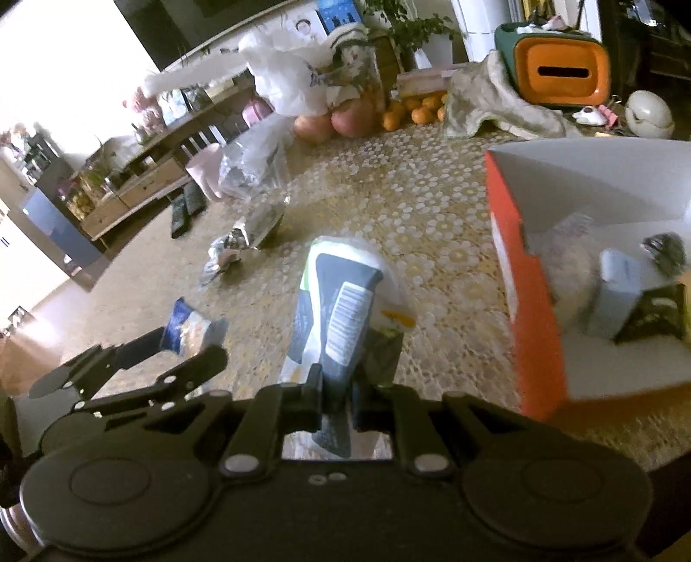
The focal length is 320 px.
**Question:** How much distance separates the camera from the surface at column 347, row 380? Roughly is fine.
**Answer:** ~11 centimeters.

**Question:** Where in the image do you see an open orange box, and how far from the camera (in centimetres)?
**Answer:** column 531, row 302, 17 centimeters

